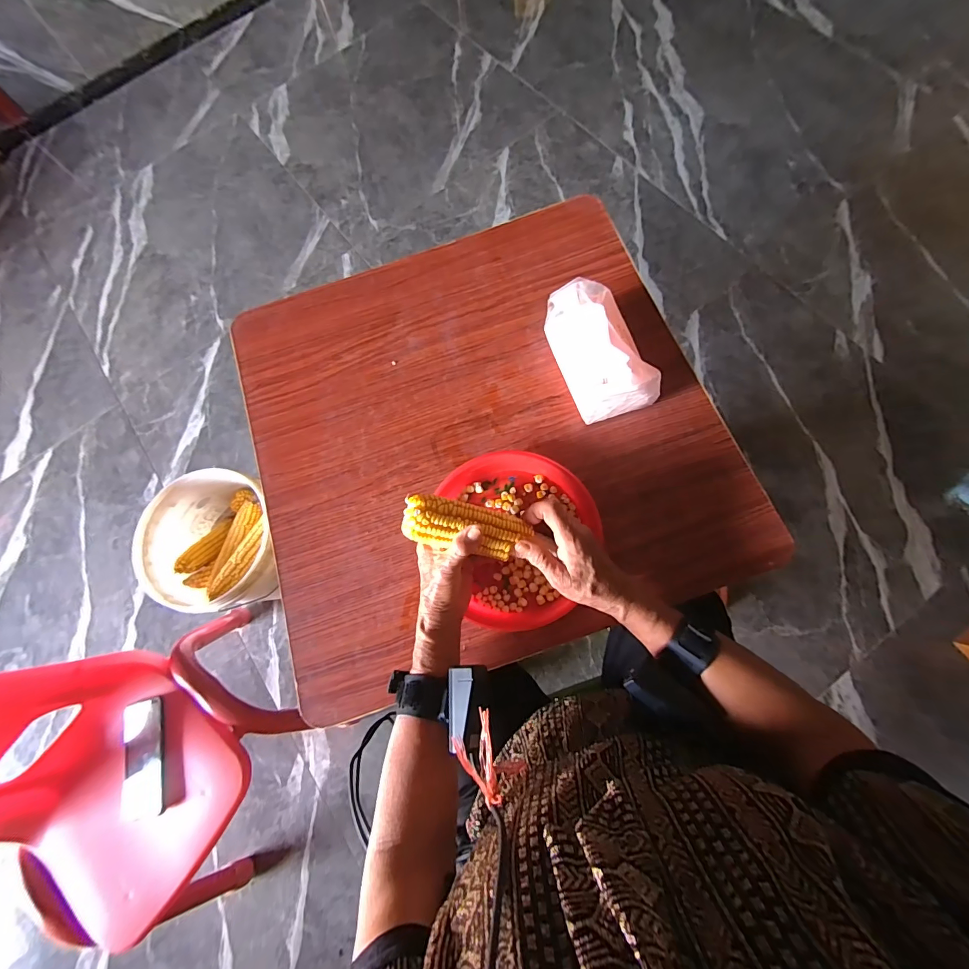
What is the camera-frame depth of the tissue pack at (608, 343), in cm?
51.6
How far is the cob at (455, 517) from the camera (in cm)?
42.7
